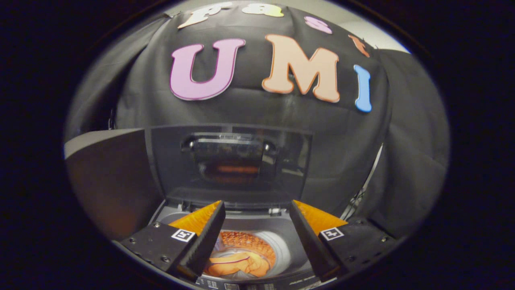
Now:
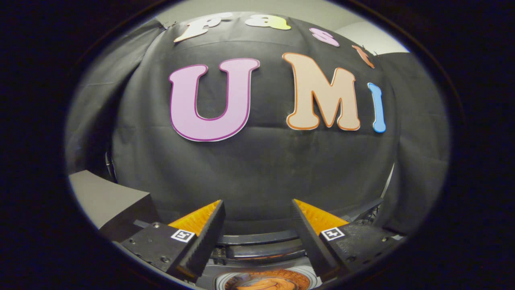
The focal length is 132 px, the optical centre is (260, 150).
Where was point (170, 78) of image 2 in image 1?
[172, 54]
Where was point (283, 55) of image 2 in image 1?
[266, 36]
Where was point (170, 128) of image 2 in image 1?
[168, 91]
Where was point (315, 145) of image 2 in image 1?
[290, 107]
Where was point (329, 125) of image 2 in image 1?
[304, 91]
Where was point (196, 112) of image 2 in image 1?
[191, 78]
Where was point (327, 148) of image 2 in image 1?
[301, 112]
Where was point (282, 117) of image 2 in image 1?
[260, 82]
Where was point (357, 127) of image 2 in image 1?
[336, 99]
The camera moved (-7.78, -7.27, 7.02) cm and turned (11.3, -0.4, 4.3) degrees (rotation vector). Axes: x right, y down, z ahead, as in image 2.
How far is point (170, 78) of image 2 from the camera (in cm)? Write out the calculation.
In image 1: (172, 54)
Lens distortion: too large to triangulate
Estimated depth ≈ 31.1 cm
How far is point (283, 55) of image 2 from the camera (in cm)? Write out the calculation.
In image 1: (266, 36)
Lens distortion: too large to triangulate
Estimated depth ≈ 32.0 cm
